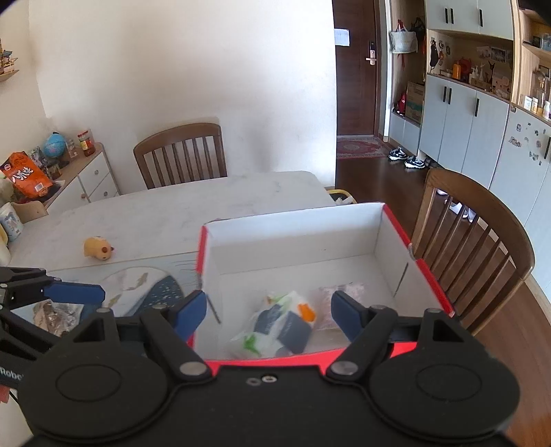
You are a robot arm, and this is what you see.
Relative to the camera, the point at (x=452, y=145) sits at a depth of one hundred sixty-six centimetres.
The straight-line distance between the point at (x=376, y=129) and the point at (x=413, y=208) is one hundred fifty-seven centimetres.
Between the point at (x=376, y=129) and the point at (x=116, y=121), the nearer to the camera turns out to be the point at (x=116, y=121).
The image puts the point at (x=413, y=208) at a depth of one hundred seventy-eight centimetres.
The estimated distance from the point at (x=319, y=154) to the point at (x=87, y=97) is one hundred thirty-three centimetres.
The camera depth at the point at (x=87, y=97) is ninety-six centimetres.
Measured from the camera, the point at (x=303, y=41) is ninety-five centimetres away.
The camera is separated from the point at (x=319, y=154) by one hundred thirty-six centimetres.
